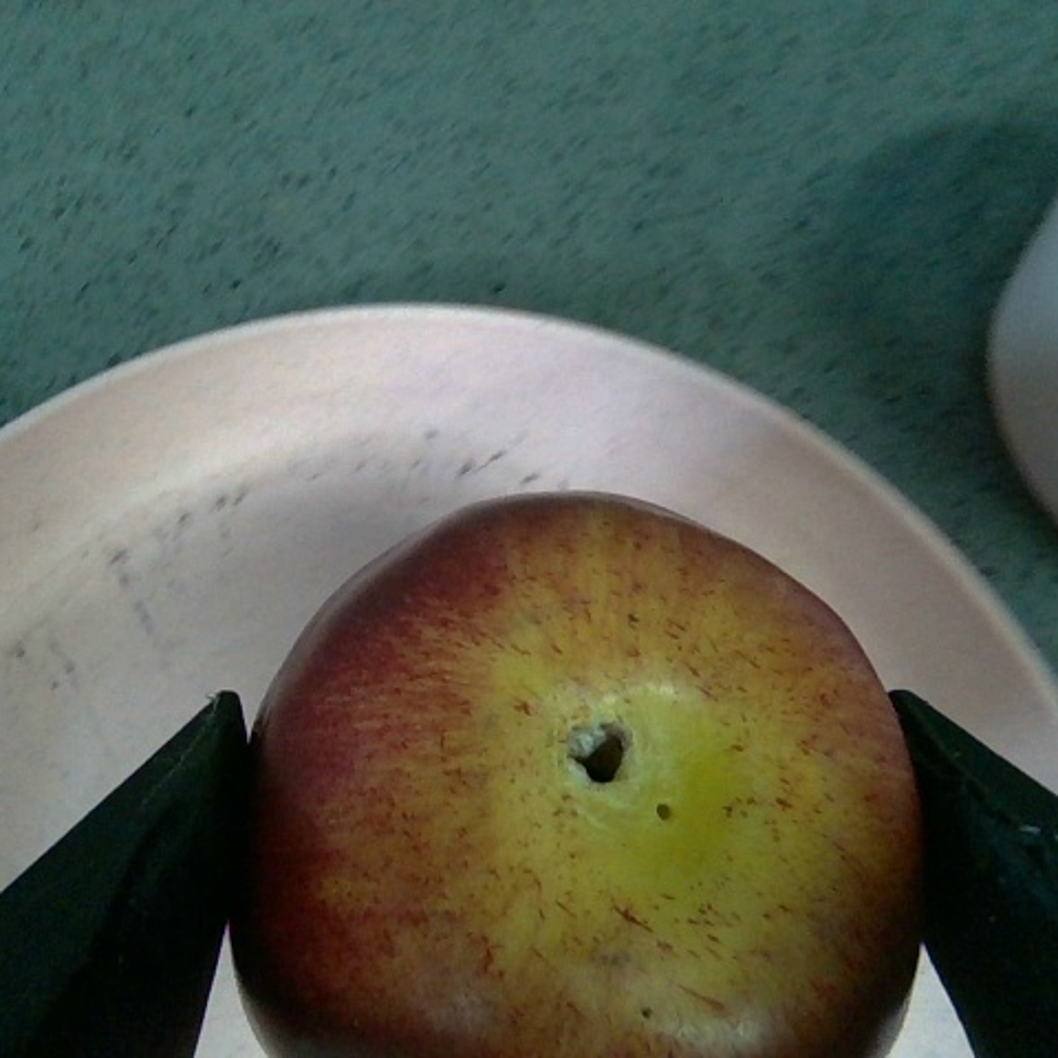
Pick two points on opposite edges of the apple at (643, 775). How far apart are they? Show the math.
Actual span: about 6.3 cm
Endpoints: (252, 775), (911, 775)
Span in pixels = 911 - 252 = 659 px
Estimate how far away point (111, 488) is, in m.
0.168
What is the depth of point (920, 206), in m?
0.209
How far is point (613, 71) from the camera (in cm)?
22.4
